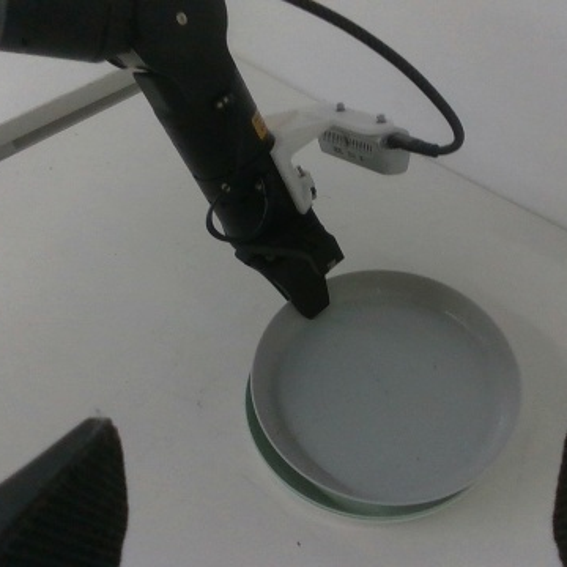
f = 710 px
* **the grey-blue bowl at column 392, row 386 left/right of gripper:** Right
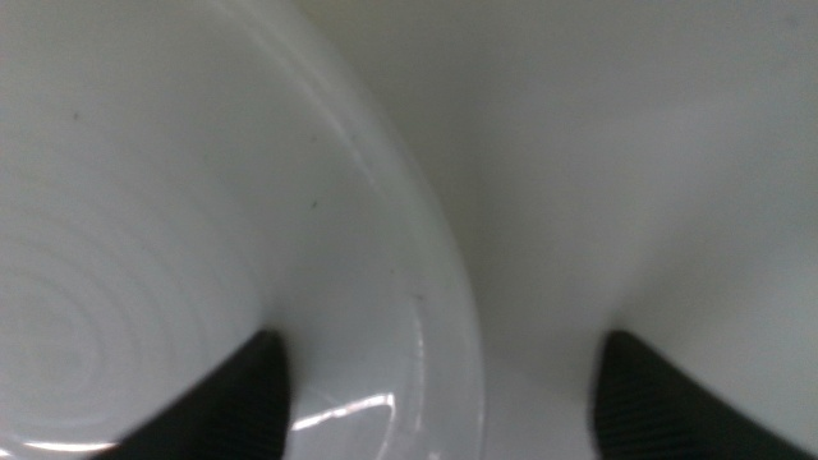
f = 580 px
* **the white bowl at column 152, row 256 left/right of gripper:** Left
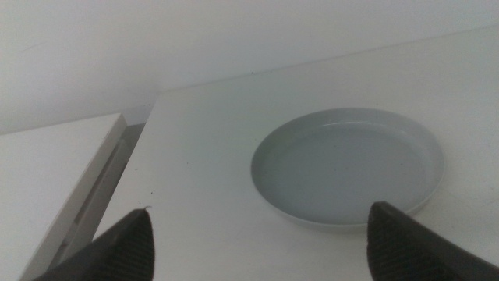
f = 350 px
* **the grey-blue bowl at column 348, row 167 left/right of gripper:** Right
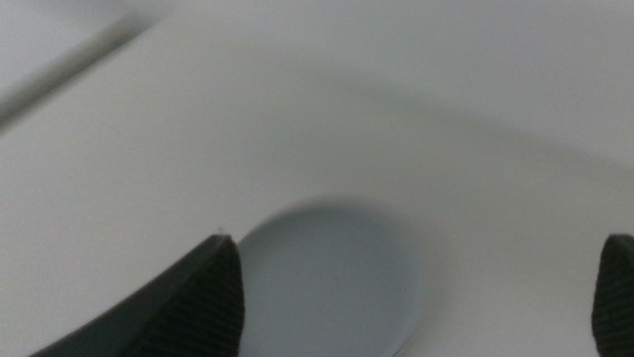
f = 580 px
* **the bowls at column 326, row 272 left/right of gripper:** Left
